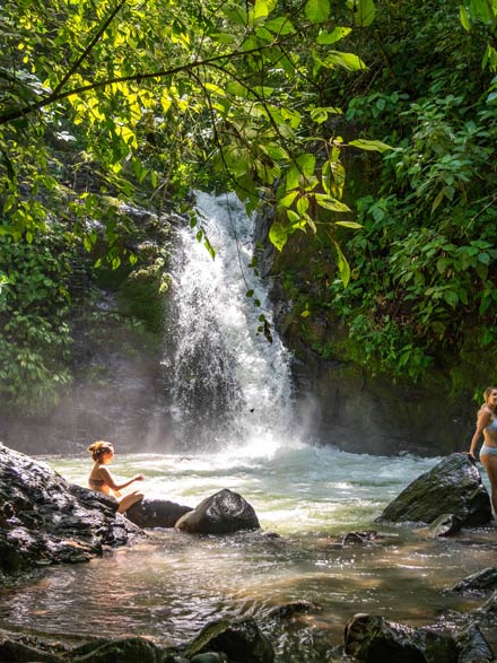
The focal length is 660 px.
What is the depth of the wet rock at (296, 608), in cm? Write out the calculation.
Opposite edges: (267, 614), (318, 604)
Actual size ≈ 32.6 cm
Size in pixels = √((318 - 267)² + (614 - 604)²) = 52 px
Distance from the camera = focal length · actual size / size in pixels = 660 · 32.6 / 52 = 413.8 cm
